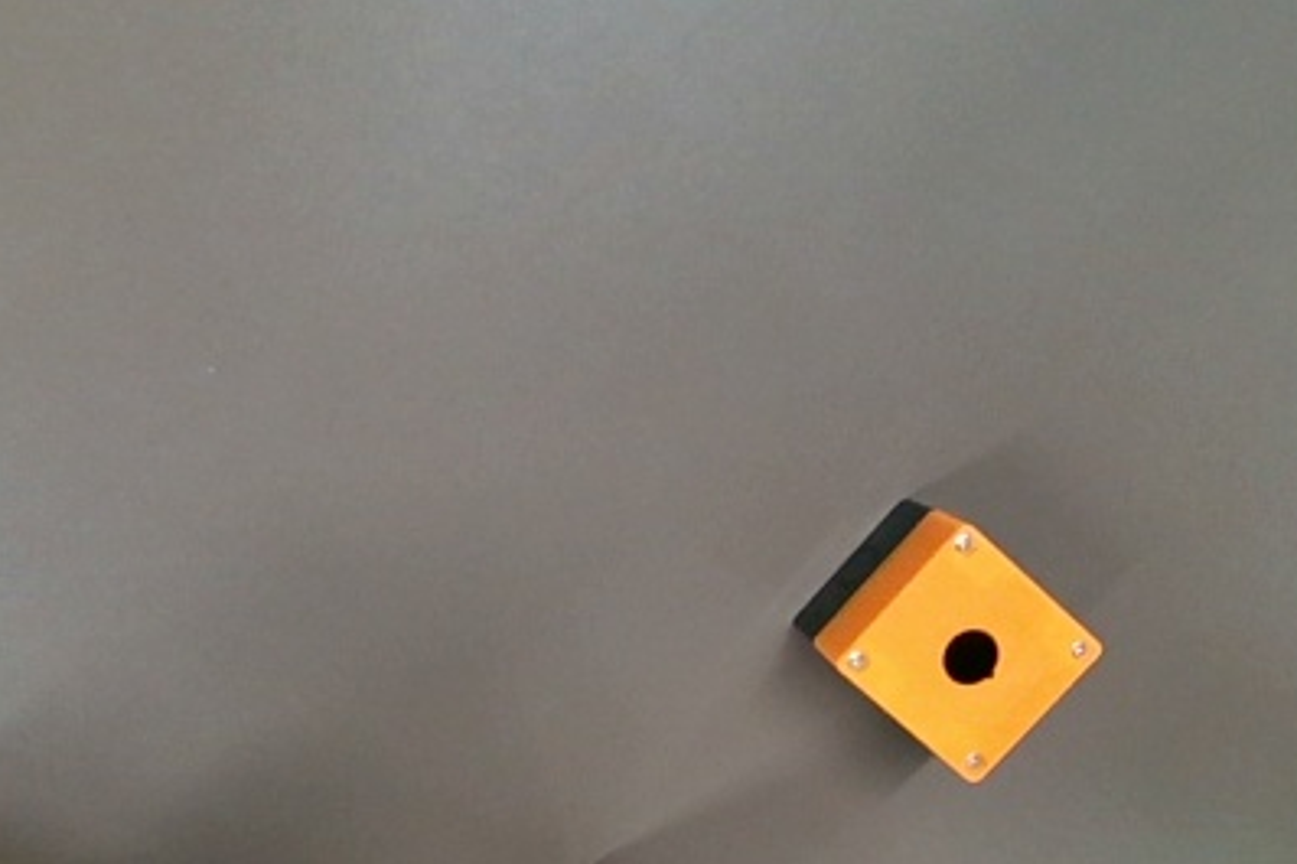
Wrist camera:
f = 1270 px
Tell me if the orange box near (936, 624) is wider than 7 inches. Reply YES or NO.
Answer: NO.
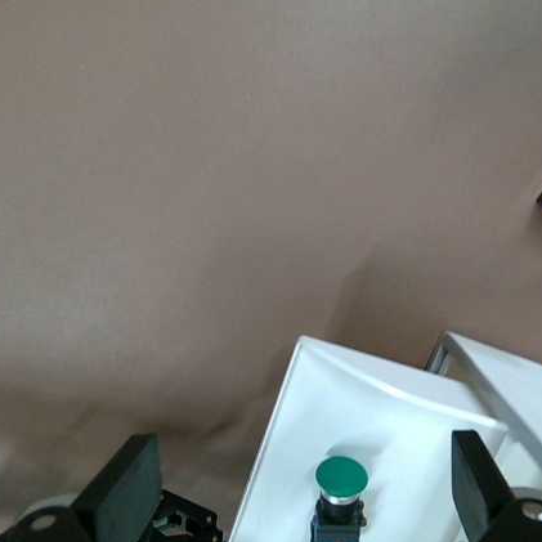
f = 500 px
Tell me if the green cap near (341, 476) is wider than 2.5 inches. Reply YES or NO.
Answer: NO.
